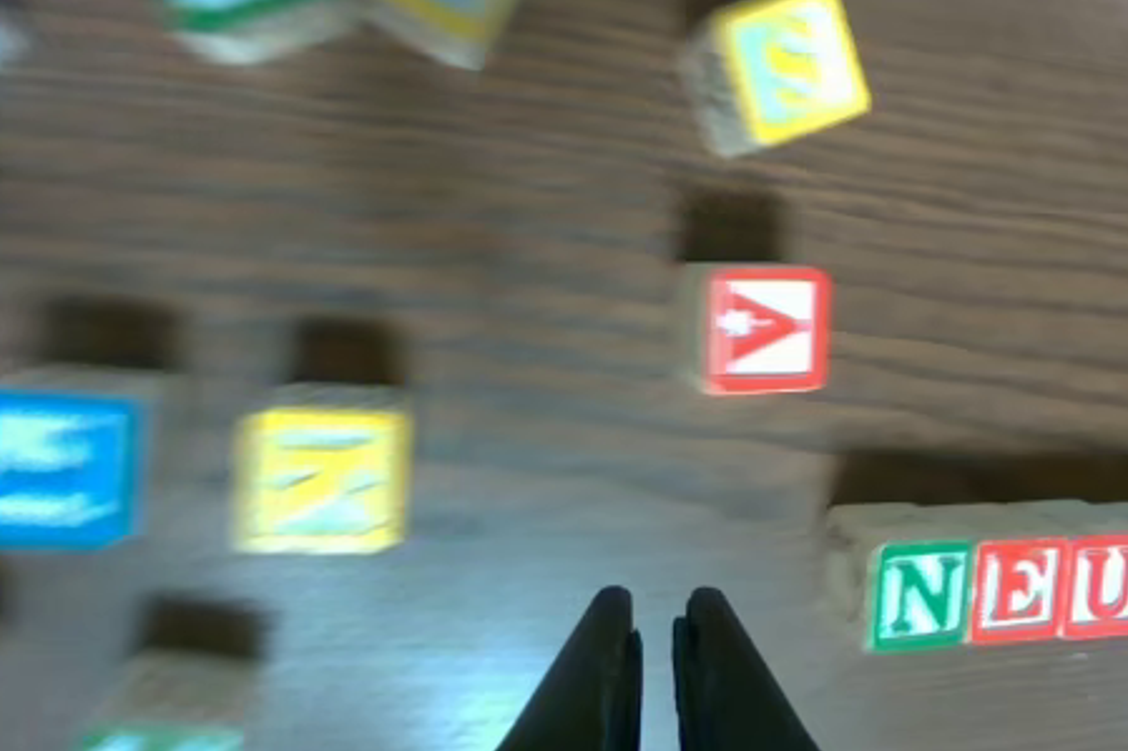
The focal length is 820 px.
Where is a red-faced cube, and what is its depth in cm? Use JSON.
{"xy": [754, 305], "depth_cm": 19.1}
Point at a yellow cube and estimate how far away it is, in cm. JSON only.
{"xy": [325, 445], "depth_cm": 17.1}
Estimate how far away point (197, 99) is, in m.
0.184
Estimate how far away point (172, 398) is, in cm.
19.0
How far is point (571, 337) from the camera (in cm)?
21.2
